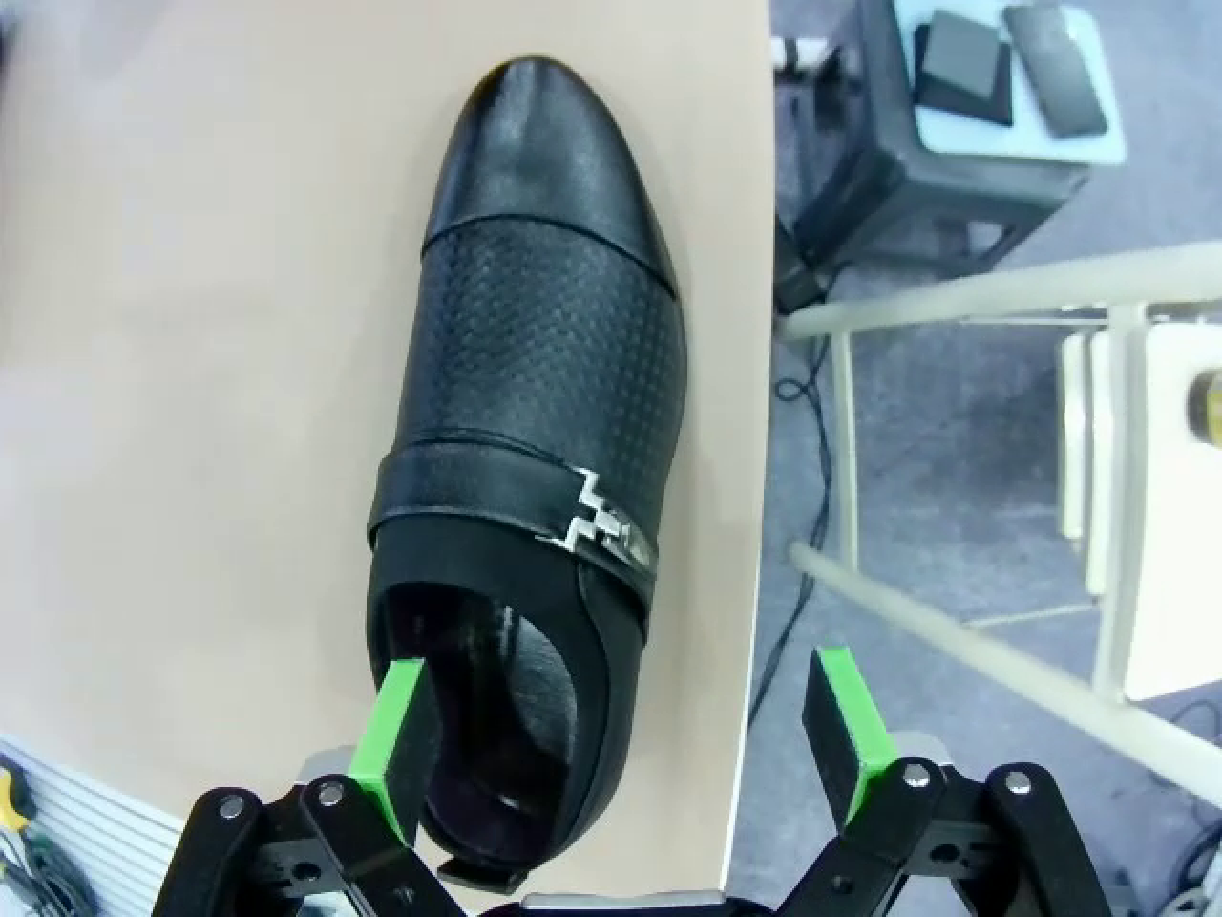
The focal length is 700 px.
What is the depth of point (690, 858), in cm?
28.2
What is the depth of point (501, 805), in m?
0.210
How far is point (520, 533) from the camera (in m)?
0.173
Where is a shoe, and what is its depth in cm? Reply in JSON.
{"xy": [537, 423], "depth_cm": 18.9}
